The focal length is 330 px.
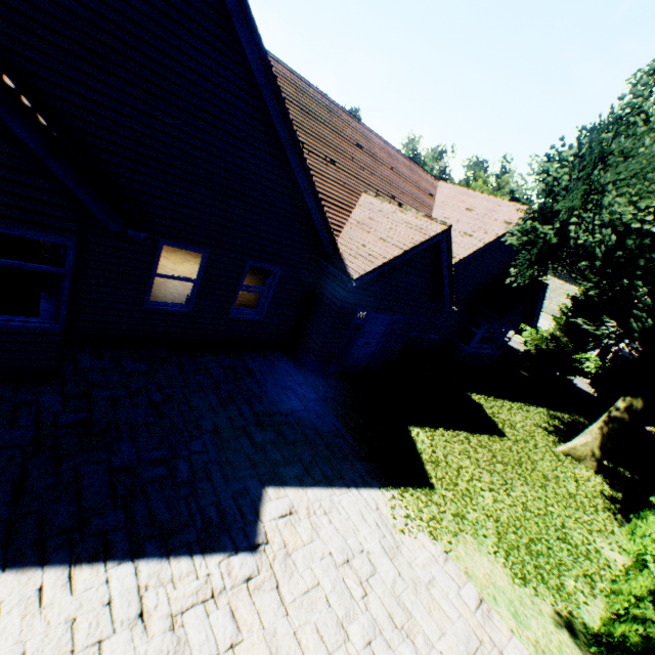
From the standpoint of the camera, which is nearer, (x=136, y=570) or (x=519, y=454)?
(x=136, y=570)

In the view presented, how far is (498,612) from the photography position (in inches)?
211

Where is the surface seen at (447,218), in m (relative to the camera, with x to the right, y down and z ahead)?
(5.47, -4.96, 14.90)

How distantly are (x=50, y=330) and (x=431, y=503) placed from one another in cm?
789

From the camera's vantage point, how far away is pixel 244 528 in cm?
484

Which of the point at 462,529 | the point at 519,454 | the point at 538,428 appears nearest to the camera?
the point at 462,529

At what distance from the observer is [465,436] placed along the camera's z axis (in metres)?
10.2

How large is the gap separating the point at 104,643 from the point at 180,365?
5.00m

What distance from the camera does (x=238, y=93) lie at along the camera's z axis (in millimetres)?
6164

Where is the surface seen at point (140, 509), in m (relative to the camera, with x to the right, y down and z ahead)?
(-2.56, 2.49, 4.48)

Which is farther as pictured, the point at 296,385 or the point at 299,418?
the point at 296,385

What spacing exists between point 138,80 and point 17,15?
56.1 inches

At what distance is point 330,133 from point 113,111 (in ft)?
25.2

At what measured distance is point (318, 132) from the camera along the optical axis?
1081 centimetres

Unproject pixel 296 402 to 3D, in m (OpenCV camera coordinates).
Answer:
(-0.78, 1.87, 8.16)

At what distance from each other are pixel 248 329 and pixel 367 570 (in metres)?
6.26

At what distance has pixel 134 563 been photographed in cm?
392

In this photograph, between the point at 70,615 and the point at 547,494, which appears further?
the point at 547,494

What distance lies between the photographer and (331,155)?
10852mm

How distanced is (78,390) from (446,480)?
7.90 metres

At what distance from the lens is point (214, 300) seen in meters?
8.14

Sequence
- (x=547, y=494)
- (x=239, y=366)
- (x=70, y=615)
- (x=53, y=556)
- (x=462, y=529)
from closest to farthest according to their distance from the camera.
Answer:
(x=70, y=615) → (x=53, y=556) → (x=462, y=529) → (x=239, y=366) → (x=547, y=494)

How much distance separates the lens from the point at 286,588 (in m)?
4.36
